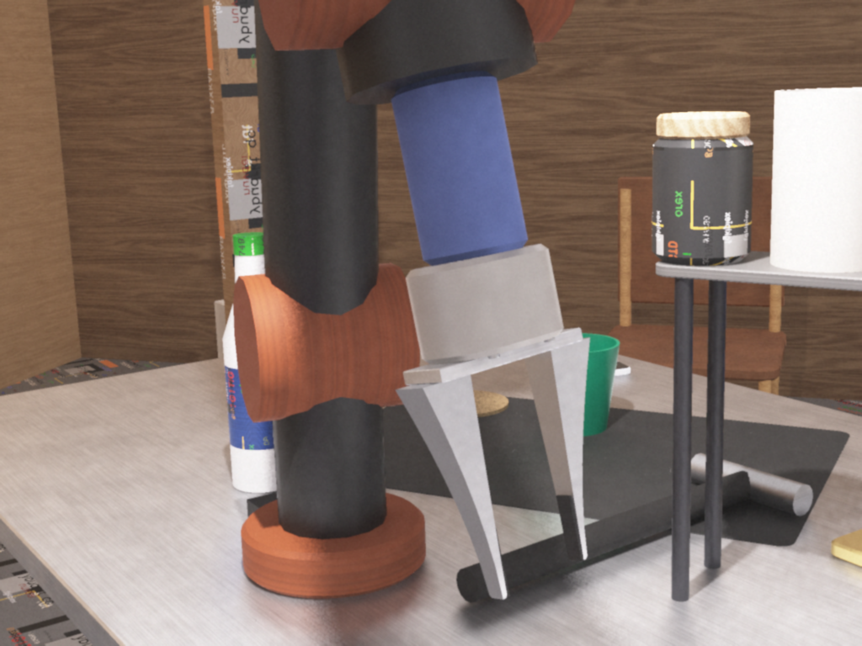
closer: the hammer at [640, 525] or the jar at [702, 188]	jar
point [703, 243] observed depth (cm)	77.3
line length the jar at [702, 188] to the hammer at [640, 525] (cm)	29.1
